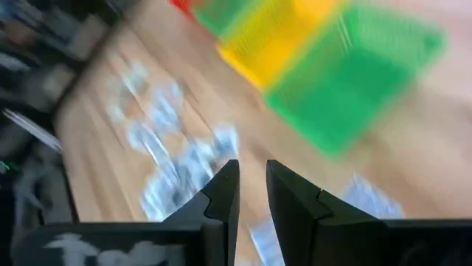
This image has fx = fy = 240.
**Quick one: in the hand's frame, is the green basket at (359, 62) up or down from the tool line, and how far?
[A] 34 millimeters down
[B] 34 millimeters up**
B

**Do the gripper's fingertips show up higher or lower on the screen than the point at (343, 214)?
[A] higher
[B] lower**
A

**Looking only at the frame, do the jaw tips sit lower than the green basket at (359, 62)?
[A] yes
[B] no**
A

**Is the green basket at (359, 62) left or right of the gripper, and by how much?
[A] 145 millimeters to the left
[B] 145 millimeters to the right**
B

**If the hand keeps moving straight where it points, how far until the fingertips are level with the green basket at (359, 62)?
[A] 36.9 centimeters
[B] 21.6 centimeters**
B

